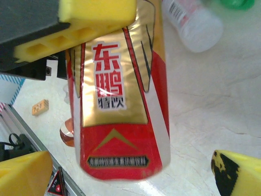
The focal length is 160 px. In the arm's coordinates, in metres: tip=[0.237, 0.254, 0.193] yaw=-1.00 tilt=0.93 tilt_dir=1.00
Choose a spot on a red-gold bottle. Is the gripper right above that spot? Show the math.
Red-gold bottle: pixel (123, 102)
Where the gripper would land: (130, 158)
Gap right in the image ≈ 0.006 m, ignoring height (the point only appears left of the landing spot because of the viewpoint)
Gap up in the image ≈ 0.028 m
Image right, in the arm's axes = (cos(yaw), sin(yaw)) = (cos(-1.00), sin(-1.00)) = (0.540, -0.841)
Image up, in the arm's axes = (-sin(yaw), cos(yaw)) = (0.841, 0.540)
Move = gap right * image right + gap up * image up = 0.006 * (0.540, -0.841) + 0.028 * (0.841, 0.540) = (0.027, 0.010) m
Target = tip + move = (0.237, 0.254) + (0.027, 0.010) = (0.264, 0.264) m
Length of the move = sqrt(0.027^2 + 0.010^2) = 0.029 m
Lined up (within 0.02 m)? 0.029 >= 0.02, so no
